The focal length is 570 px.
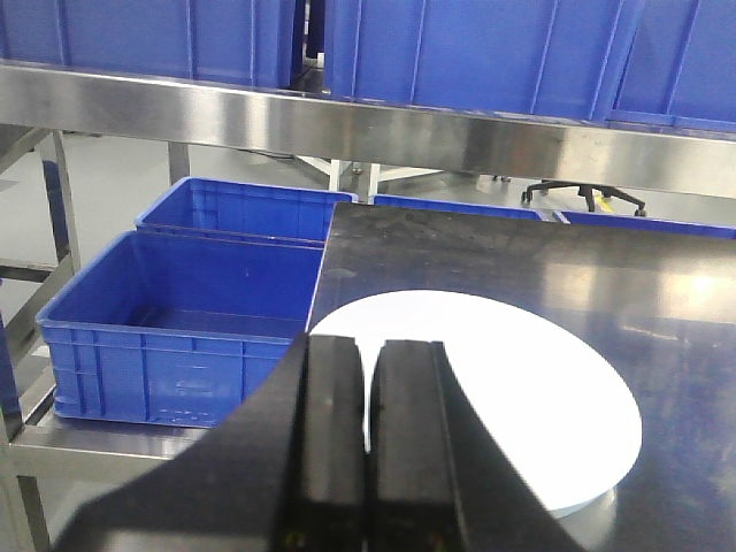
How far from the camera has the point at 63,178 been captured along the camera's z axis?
144.5cm

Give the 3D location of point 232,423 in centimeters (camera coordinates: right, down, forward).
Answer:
(-1.8, 2.5, 8.3)

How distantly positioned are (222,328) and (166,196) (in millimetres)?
353

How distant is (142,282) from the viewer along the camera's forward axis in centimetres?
112.5

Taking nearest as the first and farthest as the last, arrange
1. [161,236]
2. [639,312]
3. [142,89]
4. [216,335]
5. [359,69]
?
[639,312]
[142,89]
[359,69]
[216,335]
[161,236]

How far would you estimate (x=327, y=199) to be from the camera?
1336mm

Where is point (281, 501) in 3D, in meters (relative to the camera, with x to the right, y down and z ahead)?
(-0.008, 0.029, 0.065)

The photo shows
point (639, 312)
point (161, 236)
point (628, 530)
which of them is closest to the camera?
point (628, 530)

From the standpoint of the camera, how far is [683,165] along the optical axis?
0.571 meters

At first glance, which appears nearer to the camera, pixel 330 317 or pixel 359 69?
pixel 330 317

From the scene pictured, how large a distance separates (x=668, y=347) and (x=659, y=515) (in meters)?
0.161

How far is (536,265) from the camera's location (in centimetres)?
50.0

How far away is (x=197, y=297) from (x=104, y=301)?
198mm

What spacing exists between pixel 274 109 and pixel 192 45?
12.4cm

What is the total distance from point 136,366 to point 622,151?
680 mm

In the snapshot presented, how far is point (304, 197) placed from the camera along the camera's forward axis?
1.343 metres

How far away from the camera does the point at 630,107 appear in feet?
2.049

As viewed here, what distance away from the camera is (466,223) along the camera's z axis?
57.3 cm

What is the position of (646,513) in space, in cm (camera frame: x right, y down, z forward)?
(13.4, 12.2, 26.3)

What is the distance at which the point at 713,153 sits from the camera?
56.6 cm

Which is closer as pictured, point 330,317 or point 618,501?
point 618,501

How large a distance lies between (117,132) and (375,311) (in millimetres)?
367
